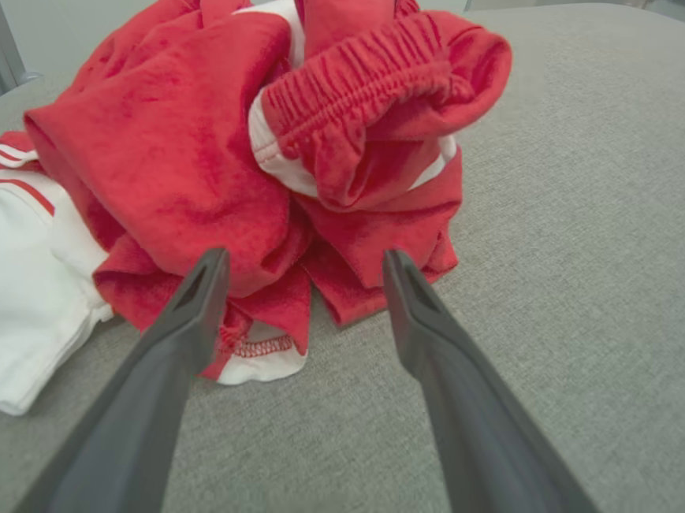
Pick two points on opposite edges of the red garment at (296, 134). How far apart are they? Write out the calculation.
Real size ≈ 15.4 cm
Opposite edges: (103, 247), (480, 28)
Apparent size = √((480 − 103)² + (247 − 28)²) = 436 px
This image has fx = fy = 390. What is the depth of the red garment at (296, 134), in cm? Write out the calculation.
Distance = focal length × real size / apparent size = 390 × 15.4 / 436 = 13.8 cm
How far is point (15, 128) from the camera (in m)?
0.275
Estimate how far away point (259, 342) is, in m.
0.153
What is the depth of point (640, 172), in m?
0.253
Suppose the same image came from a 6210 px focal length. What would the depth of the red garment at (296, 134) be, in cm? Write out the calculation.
Distance = focal length × real size / apparent size = 6210 × 15.4 / 436 = 219.3 cm
